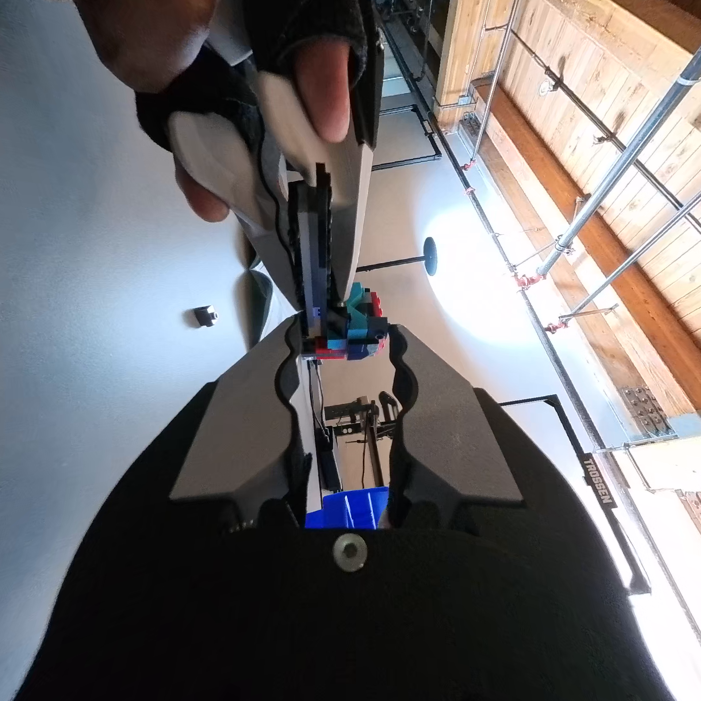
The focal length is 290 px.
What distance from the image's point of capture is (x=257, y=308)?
30.0cm

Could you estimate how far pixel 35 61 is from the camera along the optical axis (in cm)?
9.8

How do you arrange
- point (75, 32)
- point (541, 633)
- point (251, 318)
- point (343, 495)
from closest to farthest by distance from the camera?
point (541, 633), point (75, 32), point (251, 318), point (343, 495)

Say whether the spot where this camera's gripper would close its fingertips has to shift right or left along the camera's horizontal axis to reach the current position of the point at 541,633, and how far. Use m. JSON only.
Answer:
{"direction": "right", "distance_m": 0.029}

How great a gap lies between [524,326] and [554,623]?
3.489 m

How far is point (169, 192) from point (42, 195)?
0.289 feet

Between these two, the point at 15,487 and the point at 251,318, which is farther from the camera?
the point at 251,318

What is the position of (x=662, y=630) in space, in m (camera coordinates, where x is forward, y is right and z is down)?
(2.022, 2.142, 1.924)

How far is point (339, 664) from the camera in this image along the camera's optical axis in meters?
0.039

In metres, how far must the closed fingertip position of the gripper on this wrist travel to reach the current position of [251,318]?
0.154

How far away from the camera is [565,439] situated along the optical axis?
256.3 centimetres

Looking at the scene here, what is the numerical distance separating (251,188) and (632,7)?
3604 millimetres

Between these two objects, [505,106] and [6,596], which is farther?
[505,106]

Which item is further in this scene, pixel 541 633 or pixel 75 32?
pixel 75 32

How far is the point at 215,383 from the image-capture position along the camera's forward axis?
92 millimetres

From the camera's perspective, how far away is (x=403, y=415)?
0.272 feet

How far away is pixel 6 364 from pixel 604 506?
2.013 m

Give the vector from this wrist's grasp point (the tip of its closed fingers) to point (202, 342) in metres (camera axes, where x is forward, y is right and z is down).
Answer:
(0.024, -0.088, 0.010)

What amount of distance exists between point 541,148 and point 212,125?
14.676 ft

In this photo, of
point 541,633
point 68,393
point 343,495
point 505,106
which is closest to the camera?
point 541,633

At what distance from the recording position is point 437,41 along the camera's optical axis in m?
4.441

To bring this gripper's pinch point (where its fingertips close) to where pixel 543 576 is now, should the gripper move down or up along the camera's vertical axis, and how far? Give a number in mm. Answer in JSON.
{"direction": "down", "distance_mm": 54}

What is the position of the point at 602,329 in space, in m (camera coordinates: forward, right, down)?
(2.809, 2.407, -0.204)

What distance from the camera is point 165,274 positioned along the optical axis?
0.493ft

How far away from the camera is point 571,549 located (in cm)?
5.6

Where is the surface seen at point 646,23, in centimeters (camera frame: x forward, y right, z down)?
(192.7, 194.1, -213.9)

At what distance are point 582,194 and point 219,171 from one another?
13.212ft
